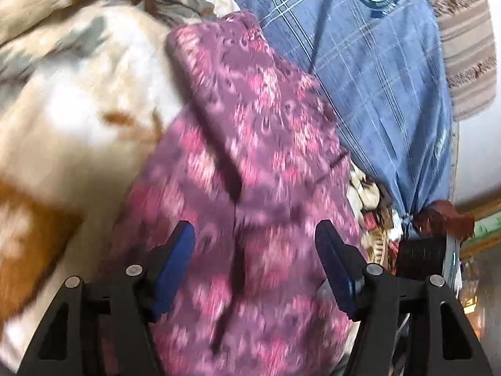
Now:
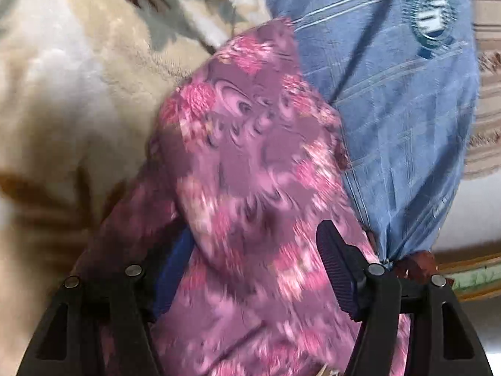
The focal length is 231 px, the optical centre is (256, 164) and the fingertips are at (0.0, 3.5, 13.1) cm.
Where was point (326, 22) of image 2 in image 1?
[289, 12]
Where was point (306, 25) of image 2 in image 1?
[274, 17]
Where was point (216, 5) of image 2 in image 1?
[207, 18]
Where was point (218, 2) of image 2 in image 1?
[208, 16]
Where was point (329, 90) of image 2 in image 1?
[305, 62]
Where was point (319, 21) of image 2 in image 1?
[283, 12]
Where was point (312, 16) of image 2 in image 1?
[277, 10]
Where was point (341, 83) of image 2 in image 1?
[313, 54]
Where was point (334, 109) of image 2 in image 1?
[313, 76]
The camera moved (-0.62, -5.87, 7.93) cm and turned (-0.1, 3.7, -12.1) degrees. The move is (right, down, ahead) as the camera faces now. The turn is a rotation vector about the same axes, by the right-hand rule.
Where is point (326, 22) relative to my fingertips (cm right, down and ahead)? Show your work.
In image 1: (289, 12)
Lens distortion: too large to triangulate
Depth ≈ 25.0 cm
Right of the camera ≈ 9.2 cm
Down from the camera ≈ -18.6 cm
From the fingertips = (right, down, depth) - fingertips = (9.2, -18.6, 25.0) - (0.0, 3.5, 13.1) = (9.2, -22.1, 11.9) cm
Would the fingertips close on that exact spot? no
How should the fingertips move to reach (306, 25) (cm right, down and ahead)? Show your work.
In image 1: (274, 17)
Lens distortion: too large to triangulate
Depth ≈ 25.2 cm
Right of the camera ≈ 6.5 cm
Down from the camera ≈ -17.9 cm
From the fingertips = (right, down, depth) - fingertips = (6.5, -17.9, 25.2) - (0.0, 3.5, 13.1) = (6.5, -21.4, 12.1) cm
Would the fingertips close on that exact spot? no
